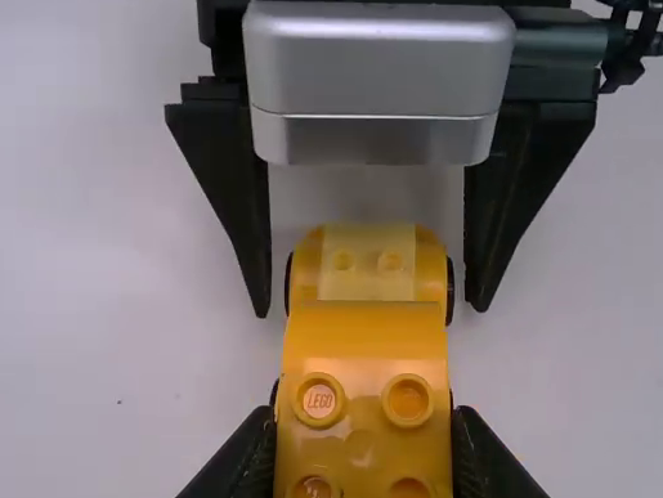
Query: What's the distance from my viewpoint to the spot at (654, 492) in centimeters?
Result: 16.8
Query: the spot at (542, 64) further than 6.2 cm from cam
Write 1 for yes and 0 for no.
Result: 1
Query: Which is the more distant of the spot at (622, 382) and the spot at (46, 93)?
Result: spot at (46, 93)
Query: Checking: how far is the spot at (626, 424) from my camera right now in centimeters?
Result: 17.7
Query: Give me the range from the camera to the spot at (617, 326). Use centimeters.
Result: 19.1
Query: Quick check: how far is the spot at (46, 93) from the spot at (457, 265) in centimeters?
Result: 22.0
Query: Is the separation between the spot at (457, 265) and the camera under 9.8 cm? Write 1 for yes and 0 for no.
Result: 0
